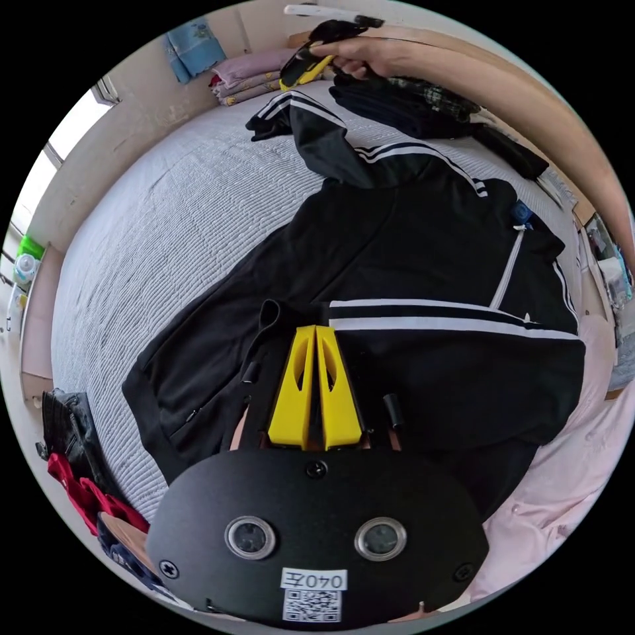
**Question:** camera distance: pixel <228, 187> less than pixel <292, 251>?
**Answer:** No

**Question:** camera distance: pixel <443, 423> less than pixel <210, 430>?
**Answer:** Yes

**Question:** camera distance: pixel <439, 341> less than pixel <442, 203>?
**Answer:** Yes

**Question:** How far into the scene is pixel <460, 326>, counting from the camera? [centimeters]
**Answer:** 15.3 cm from the camera.

**Question:** Between pixel <439, 341> and pixel <442, 203>, what's the distance? [centimeters]
**Answer:** approx 21.9 cm

**Question:** what is distance between pixel <460, 326> and pixel <210, 430>
[centimeters]
**Answer:** Approximately 28.3 cm.

